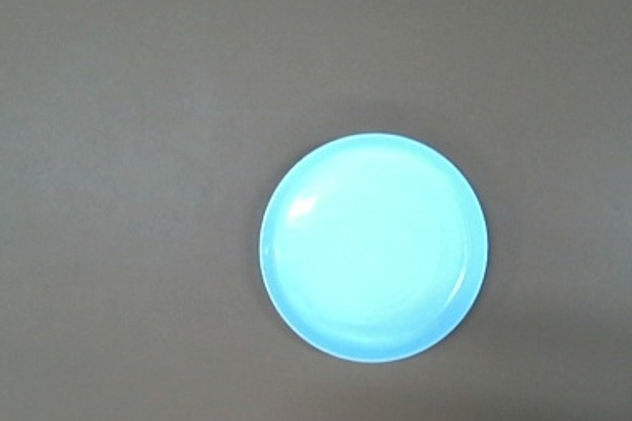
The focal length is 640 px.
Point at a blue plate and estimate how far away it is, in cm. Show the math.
Pixel: (374, 247)
Edge pixels: (259, 248), (487, 248)
Size in pixels = 487 - 259 = 228 px
Actual size ≈ 18.6 cm
Distance = focal length · actual size / size in pixels = 640 · 18.6 / 228 = 52.2 cm
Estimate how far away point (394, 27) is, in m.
0.517
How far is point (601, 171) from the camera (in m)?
0.523
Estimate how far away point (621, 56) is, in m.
0.513
